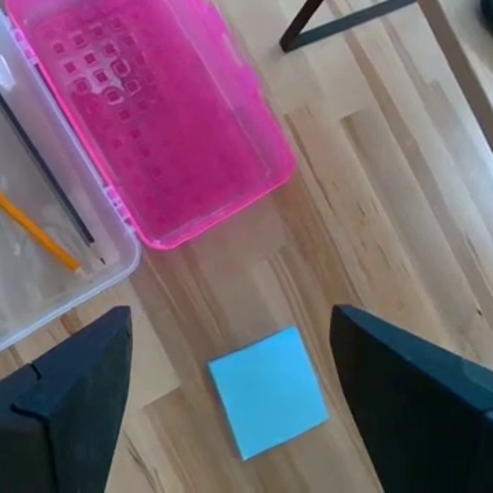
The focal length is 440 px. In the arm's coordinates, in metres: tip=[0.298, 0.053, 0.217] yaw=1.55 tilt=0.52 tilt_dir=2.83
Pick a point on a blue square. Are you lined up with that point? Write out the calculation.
Blue square: at (270, 390)
Where the gripper would land: (157, 313)
Error right in the picture ≈ 0.090 m
Error up in the picture ≈ -0.059 m
Picture right, in the arm's axes = (cos(yaw), sin(yaw)) = (cos(1.55), sin(1.55)) = (0.021, 1.000)
Picture up, in the arm's axes = (-sin(yaw), cos(yaw)) = (-1.000, 0.021)
Move = error right × picture right + error up × picture up = 0.090 × (0.021, 1.000) + (-0.059) × (-1.000, 0.021) = (0.061, 0.089) m
Goal = tip + move = (0.298, 0.053) + (0.061, 0.089) = (0.359, 0.142) m
Distance to move = √(0.061² + 0.089²) = 0.108 m
Lined up (within 0.02 m)? 0.108 ≥ 0.02, so no
